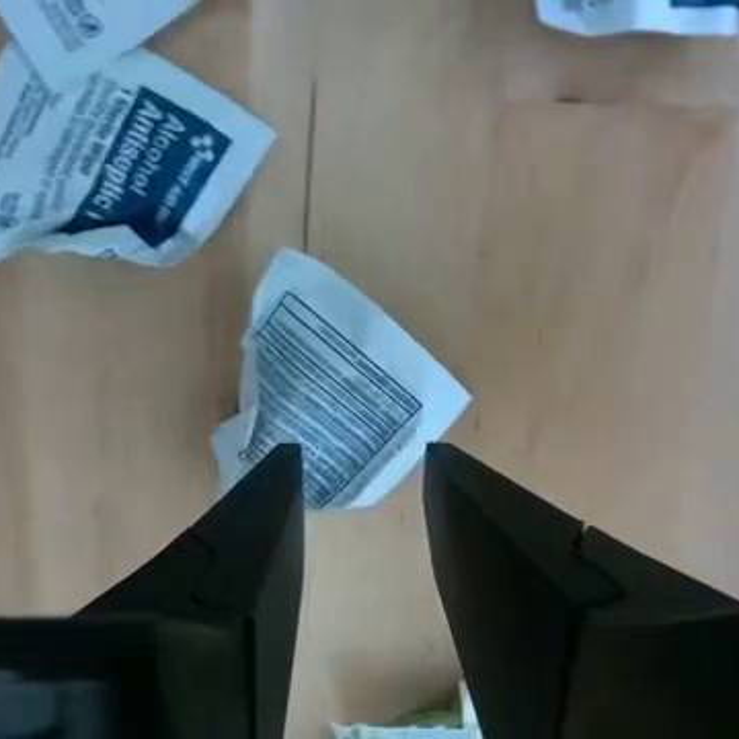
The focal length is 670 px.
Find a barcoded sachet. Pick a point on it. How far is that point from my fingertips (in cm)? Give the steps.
Where the fingertips would meet: at (380, 483), depth ≈ 10.9 cm
Barcoded sachet: at (333, 411), depth ≈ 12.6 cm
Ahead = object depth - fingertip depth = 12.6 - 10.9 = 1.7 cm
Right of the fingertips ≈ -0.7 cm
Down from the fingertips ≈ -1.1 cm
Total distance = √(ahead² + right² + down²) = √(1.7² + (-0.7)² + (-1.1)²) = 2.1 cm
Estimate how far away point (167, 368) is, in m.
0.130
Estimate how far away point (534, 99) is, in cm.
11.9
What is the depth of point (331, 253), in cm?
12.5
